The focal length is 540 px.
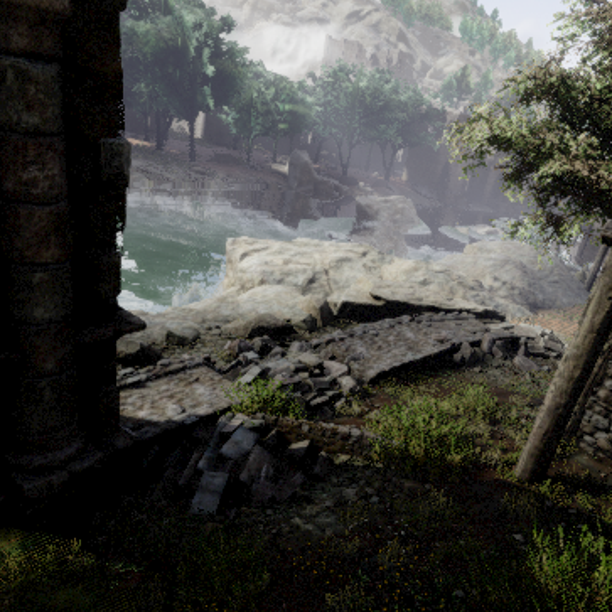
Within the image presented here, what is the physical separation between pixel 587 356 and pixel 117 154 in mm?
6429

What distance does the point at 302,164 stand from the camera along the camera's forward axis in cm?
5045

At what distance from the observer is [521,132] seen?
1545cm

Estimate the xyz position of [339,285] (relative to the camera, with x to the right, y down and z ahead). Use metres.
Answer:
(1.39, -0.74, 20.68)

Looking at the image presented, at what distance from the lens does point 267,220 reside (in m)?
41.5

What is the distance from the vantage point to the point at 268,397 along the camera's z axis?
936 cm

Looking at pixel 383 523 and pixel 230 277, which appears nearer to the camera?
pixel 383 523

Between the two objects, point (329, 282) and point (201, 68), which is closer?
point (329, 282)

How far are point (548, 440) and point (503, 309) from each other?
14781 mm

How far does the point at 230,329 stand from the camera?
14.8 meters

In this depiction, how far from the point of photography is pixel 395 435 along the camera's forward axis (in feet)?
28.1

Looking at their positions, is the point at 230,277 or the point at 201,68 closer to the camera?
the point at 230,277

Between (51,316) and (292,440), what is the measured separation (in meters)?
4.26

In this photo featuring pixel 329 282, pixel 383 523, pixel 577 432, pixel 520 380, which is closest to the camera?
pixel 383 523

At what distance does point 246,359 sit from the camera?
12.3 meters

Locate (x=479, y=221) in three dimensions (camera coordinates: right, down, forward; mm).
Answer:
(22505, -10762, 67487)

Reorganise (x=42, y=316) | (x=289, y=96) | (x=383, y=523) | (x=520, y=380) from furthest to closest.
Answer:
1. (x=289, y=96)
2. (x=520, y=380)
3. (x=383, y=523)
4. (x=42, y=316)

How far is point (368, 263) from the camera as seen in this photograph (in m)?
21.7

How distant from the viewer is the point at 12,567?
5.50 meters

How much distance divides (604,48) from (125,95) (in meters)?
44.2

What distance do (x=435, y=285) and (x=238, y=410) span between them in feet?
42.5

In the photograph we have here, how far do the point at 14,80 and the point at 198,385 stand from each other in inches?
246

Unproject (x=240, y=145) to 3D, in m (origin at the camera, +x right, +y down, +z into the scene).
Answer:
(-7.16, -18.40, 64.97)
